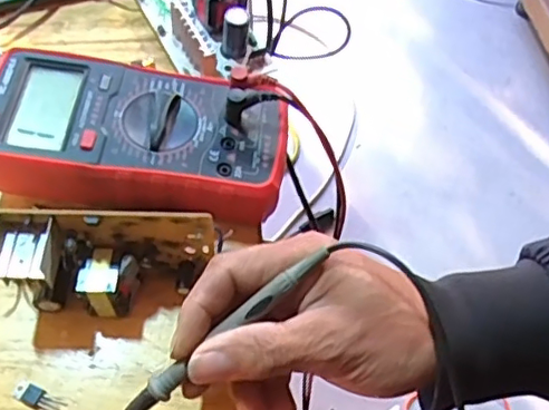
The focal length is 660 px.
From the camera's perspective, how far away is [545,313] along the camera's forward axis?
0.32m

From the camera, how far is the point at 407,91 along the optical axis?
1177 millimetres

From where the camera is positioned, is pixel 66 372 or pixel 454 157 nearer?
pixel 66 372

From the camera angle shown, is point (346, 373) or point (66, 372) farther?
point (66, 372)

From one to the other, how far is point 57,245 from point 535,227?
86.7 cm

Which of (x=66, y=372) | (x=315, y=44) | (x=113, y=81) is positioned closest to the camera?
(x=66, y=372)

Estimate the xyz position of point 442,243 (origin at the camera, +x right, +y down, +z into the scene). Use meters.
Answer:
(0.257, 0.059, 1.012)

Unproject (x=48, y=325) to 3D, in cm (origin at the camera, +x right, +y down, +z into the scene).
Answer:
(-12.7, 6.8, 36.6)

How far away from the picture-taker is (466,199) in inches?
42.10

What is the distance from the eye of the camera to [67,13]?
1.608 ft

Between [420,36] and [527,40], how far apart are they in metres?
0.20

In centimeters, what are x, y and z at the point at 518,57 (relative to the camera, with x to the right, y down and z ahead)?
(44.3, -26.9, 120.3)

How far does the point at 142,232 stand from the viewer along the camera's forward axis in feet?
1.14

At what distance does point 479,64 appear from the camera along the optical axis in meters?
1.20

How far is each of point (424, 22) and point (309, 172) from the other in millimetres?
392

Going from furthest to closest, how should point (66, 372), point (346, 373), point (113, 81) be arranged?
point (113, 81), point (66, 372), point (346, 373)

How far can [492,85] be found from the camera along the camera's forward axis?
118.4cm

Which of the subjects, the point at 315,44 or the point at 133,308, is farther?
the point at 315,44

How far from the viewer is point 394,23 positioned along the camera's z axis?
1230 mm

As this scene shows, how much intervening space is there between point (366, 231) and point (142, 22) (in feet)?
1.97

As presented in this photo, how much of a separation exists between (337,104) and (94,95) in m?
0.78

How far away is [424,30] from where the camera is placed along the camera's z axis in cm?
123.3

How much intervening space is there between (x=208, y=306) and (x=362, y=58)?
0.94 meters
